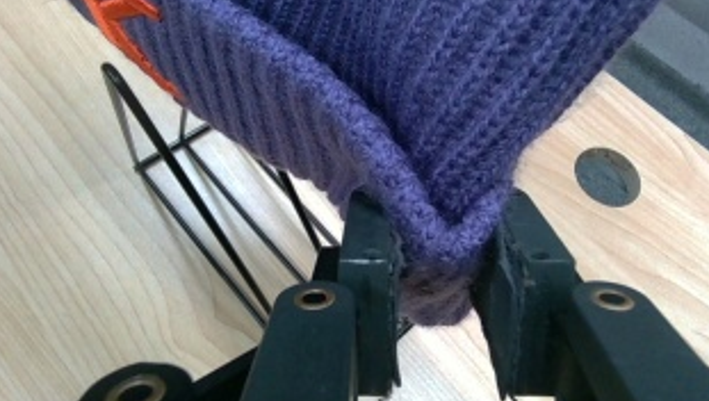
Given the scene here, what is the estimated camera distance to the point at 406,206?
0.246 feet

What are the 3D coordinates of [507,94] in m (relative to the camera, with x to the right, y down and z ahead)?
(0.021, -0.014, 0.066)

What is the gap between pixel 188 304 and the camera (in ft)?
0.95

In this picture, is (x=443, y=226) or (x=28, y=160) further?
(x=28, y=160)

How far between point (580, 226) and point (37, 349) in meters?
0.33

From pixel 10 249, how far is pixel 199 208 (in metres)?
0.11

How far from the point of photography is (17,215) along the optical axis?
0.31 m

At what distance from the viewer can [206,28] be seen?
0.271 ft

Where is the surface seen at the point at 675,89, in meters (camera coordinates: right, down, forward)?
(0.785, -0.270, 1.138)

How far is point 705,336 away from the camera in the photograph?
0.29m

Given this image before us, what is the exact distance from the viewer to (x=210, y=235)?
0.31 metres

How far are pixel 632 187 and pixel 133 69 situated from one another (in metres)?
0.37

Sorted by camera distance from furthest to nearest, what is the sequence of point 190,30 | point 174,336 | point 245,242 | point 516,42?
1. point 245,242
2. point 174,336
3. point 190,30
4. point 516,42

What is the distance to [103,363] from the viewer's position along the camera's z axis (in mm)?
273

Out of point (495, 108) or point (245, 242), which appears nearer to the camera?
point (495, 108)

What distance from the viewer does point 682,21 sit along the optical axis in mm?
1247

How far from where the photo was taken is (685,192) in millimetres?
338

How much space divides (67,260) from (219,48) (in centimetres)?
26.3

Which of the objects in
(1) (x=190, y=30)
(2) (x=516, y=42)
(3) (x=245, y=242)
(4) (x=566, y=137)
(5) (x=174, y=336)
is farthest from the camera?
(4) (x=566, y=137)

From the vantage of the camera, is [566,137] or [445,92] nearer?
[445,92]

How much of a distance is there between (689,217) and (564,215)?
0.306 feet

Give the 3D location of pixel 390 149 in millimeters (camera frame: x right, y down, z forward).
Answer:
(6, -8, 76)
